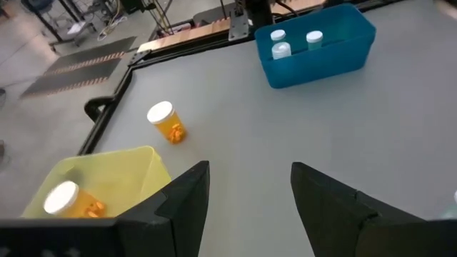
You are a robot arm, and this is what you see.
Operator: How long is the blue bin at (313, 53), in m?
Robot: 0.209
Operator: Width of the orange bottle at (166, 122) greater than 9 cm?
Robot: No.
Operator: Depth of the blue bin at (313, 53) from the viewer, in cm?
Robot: 38.1
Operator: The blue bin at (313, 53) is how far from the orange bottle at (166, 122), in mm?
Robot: 272
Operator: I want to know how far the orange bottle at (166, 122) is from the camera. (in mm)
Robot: 391
